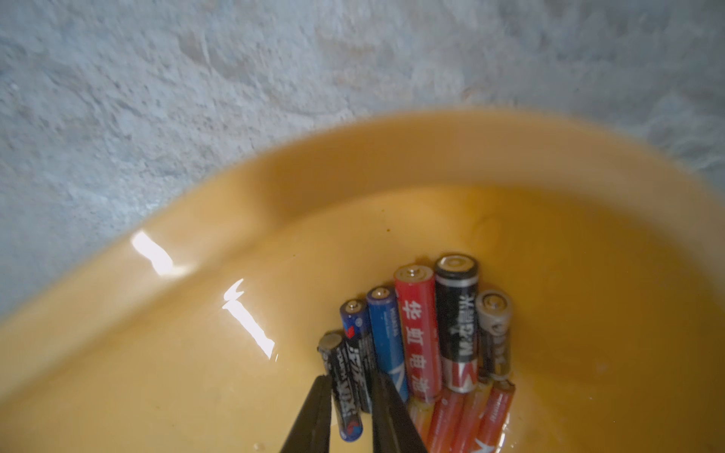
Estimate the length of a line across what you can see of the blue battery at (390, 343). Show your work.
True span ~ 1.0 cm
Endpoints: (375, 346), (402, 342)
Apparent span = sqrt((402 - 375)**2 + (346 - 342)**2) = 27 px
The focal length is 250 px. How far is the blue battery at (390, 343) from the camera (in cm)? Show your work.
Depth = focal length * true span / apparent span = 250 * 1.0 / 27 = 9.3 cm
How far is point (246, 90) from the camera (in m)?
0.081
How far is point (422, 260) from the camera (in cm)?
9.4
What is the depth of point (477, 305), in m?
0.090
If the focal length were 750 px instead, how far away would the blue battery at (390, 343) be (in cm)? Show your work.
Depth = focal length * true span / apparent span = 750 * 1.0 / 27 = 27.8 cm
